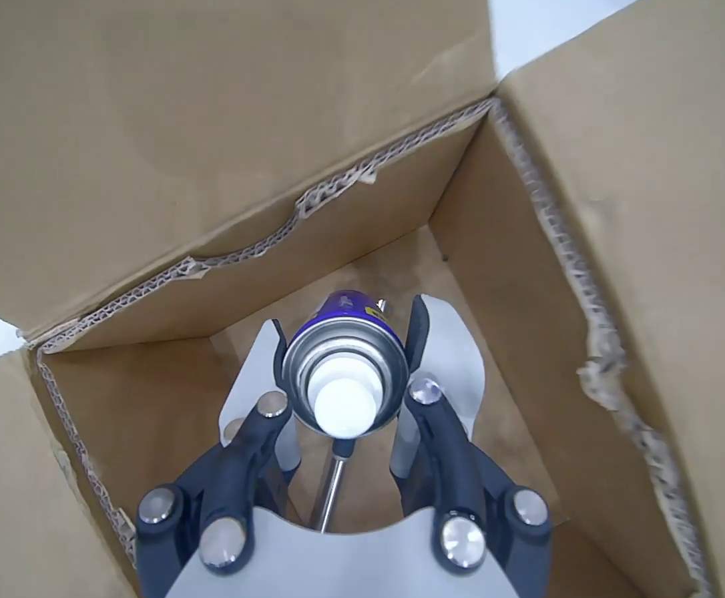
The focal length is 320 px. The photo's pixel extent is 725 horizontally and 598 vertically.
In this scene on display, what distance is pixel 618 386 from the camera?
13.3 cm

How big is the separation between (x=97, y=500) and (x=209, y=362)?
5.54 inches

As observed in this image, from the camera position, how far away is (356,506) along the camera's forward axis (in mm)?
278

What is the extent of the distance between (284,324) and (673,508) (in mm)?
268

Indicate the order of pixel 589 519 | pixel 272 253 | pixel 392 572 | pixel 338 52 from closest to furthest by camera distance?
pixel 392 572
pixel 338 52
pixel 272 253
pixel 589 519

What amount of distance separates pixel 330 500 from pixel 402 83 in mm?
296

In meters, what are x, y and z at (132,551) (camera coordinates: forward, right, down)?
(0.138, -0.106, 0.117)

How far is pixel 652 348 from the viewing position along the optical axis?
120 mm

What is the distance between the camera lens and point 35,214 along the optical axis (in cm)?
10.6

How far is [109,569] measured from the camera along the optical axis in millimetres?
129

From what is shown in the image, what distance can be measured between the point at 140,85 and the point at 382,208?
120mm

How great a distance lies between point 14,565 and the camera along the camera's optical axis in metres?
0.127

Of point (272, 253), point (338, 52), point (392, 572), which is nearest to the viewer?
point (392, 572)

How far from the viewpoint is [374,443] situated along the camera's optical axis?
0.921ft

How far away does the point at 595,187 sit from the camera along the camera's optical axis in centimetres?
12.2

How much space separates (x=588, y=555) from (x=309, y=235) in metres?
0.327

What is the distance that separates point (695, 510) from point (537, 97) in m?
0.177

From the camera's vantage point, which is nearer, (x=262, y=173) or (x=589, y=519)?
(x=262, y=173)

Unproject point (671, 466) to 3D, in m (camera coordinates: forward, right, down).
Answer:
(0.123, 0.124, 0.067)

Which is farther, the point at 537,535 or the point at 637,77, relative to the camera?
the point at 637,77

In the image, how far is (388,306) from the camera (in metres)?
0.285

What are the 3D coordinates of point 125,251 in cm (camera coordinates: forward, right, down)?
(12.7, -9.6, -1.8)

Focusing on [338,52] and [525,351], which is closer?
[338,52]
